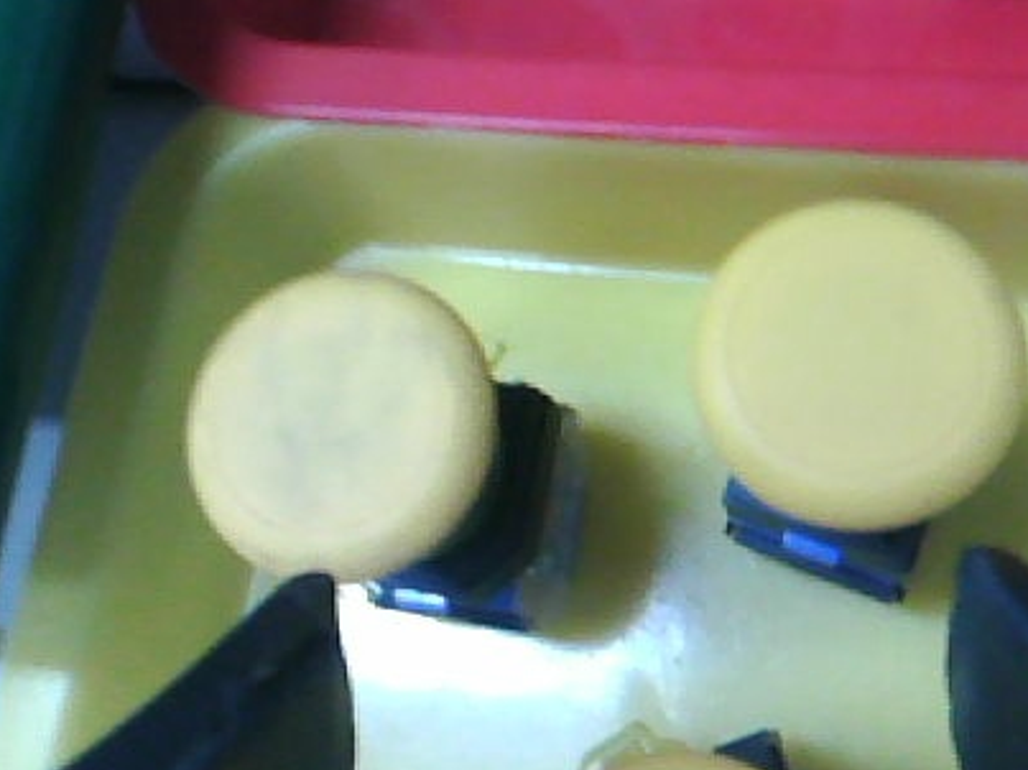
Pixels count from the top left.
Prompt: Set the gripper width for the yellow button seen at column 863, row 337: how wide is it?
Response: 3.7 centimeters

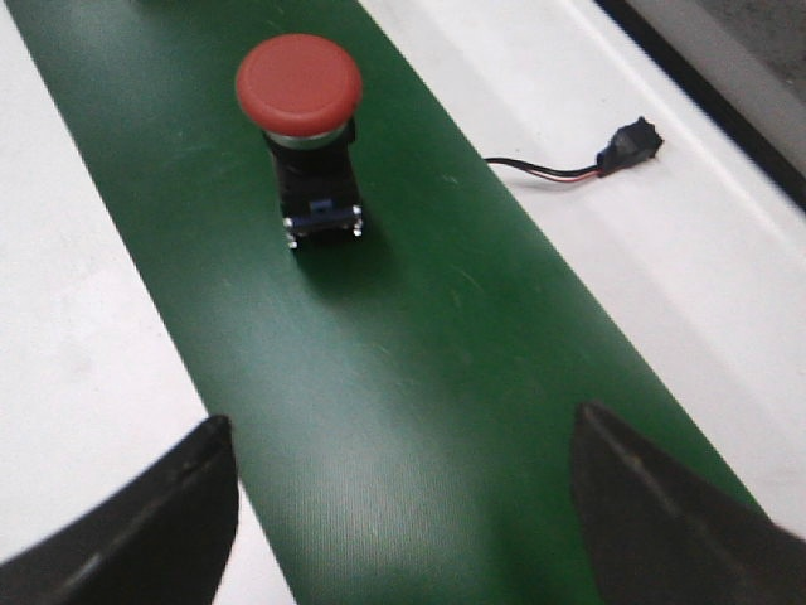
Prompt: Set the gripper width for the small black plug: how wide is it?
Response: 2.0 centimeters

